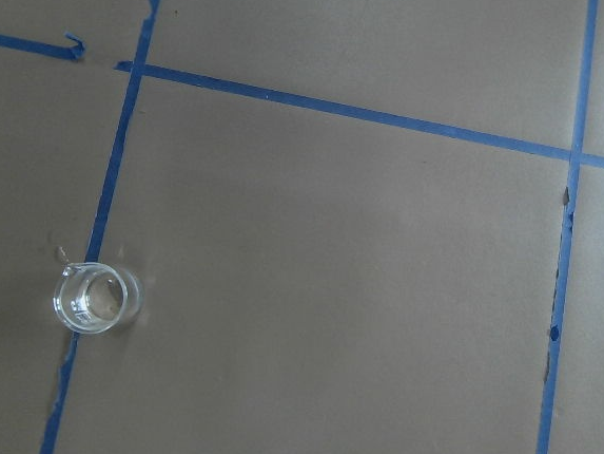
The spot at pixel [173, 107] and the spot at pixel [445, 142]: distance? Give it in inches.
9.5 inches
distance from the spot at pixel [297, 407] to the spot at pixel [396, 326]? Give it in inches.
4.2 inches
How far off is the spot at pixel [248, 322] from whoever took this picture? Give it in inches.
16.1 inches
